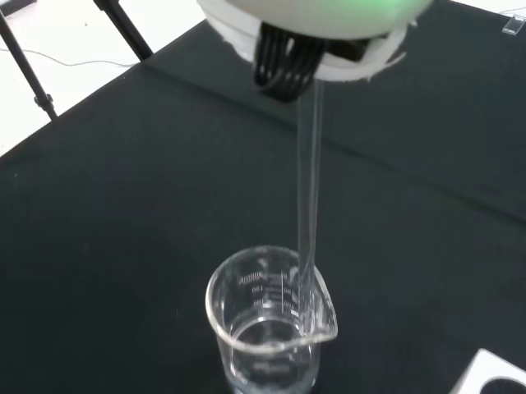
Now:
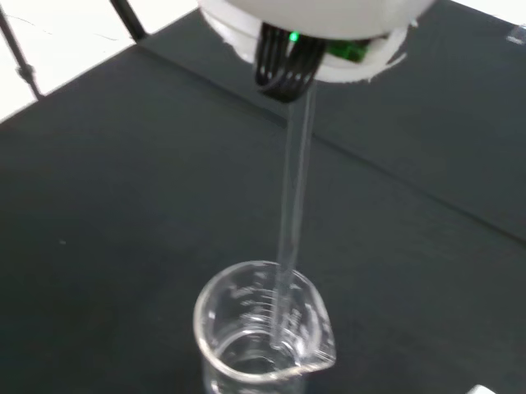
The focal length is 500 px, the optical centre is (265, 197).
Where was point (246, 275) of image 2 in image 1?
[254, 261]
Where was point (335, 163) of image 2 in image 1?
[338, 159]
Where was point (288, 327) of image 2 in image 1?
[296, 310]
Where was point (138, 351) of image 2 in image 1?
[161, 344]
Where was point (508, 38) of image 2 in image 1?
[503, 30]
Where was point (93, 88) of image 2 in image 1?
[106, 107]
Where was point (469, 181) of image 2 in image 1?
[470, 166]
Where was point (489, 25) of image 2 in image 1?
[483, 17]
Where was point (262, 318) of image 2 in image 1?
[274, 305]
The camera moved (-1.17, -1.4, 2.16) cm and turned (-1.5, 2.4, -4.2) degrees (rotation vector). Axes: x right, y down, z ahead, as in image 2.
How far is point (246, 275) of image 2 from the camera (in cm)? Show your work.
Match in image 1: (254, 261)
Lens distortion: small
Without the rotation = (254, 261) rotated by (1.5, -2.4, 4.2) degrees = (229, 246)
Disparity in y = 246 - 275 = -29 px
Pixels from centre = 246 - 197 = 49 px
Depth = (focal length * move down - pixels from centre * move ahead) / disparity = (500 * (-1.4) - 49 * 2.16) / (-29) = (-700 - 105.84) / (-29) = -805.84 / (-29) = 27.8 cm
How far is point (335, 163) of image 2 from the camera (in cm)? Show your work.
Match in image 1: (338, 159)
Lens distortion: small
Without the rotation = (338, 159) rotated by (1.5, -2.4, 4.2) degrees = (320, 151)
Disparity in x = 320 - 335 = -15 px
Pixels from centre = 320 - 265 = 55 px
Depth = (focal length * move right - pixels from centre * move ahead) / disparity = (500 * (-1.17) - 55 * 2.16) / (-15) = (-585 - 118.8) / (-15) = -703.8 / (-15) = 46.9 cm
